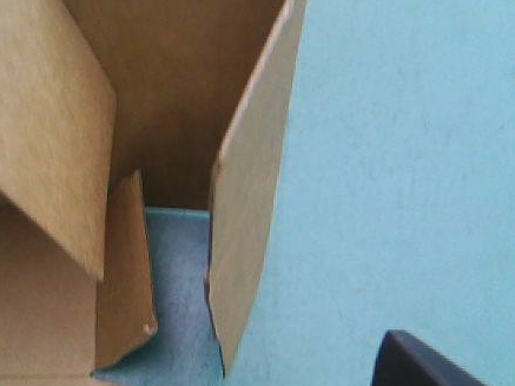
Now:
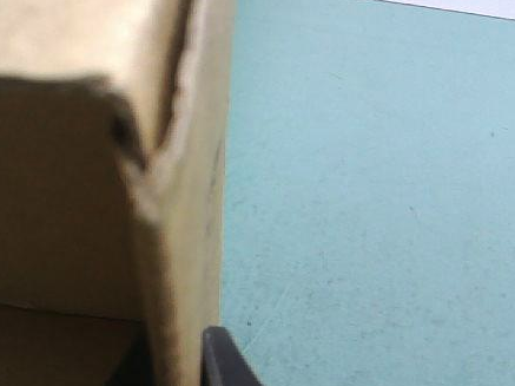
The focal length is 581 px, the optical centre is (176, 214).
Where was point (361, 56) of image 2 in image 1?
out of view
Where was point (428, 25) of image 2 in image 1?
out of view
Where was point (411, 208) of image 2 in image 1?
out of view
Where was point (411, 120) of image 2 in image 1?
out of view
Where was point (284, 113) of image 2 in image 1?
out of view
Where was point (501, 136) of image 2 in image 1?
out of view
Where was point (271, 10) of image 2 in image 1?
out of view
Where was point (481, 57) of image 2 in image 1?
out of view
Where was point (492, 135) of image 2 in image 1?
out of view
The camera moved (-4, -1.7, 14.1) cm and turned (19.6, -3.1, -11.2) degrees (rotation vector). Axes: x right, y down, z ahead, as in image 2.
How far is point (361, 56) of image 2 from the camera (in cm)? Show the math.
In image 1: out of view, so can't triangulate
Depth by eye ≈ 41.0 cm
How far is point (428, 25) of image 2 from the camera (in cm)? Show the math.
In image 1: out of view, so can't triangulate
Depth by eye ≈ 43.9 cm
